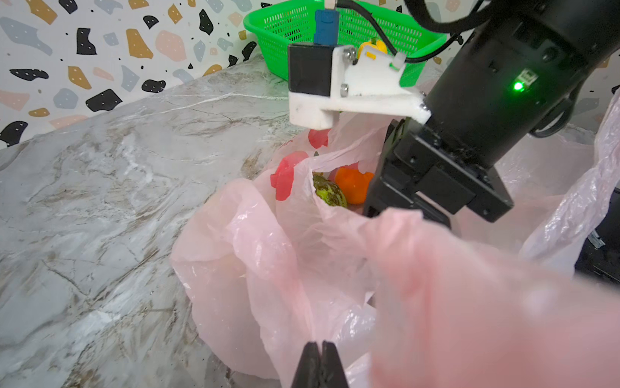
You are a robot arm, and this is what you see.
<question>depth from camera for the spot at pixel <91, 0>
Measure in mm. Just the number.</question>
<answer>482</answer>
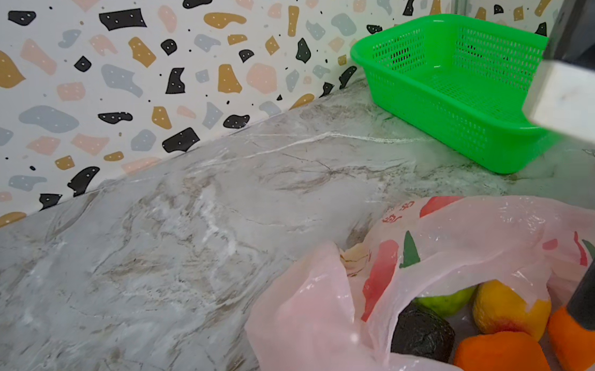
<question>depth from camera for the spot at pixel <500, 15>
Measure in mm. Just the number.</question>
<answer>728</answer>
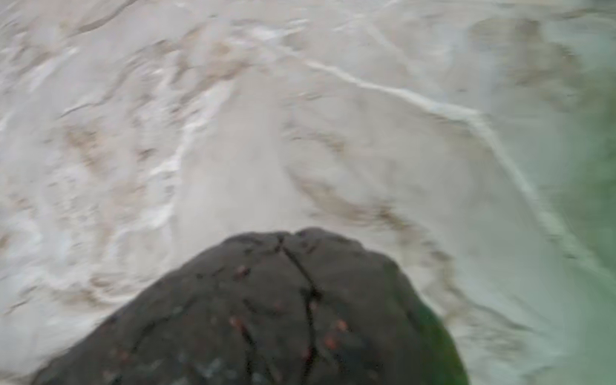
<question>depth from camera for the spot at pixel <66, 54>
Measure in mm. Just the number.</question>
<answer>486</answer>
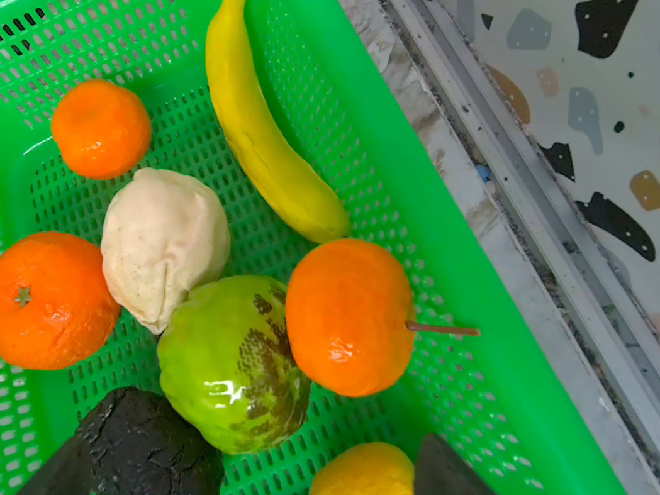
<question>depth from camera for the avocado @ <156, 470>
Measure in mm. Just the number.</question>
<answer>182</answer>
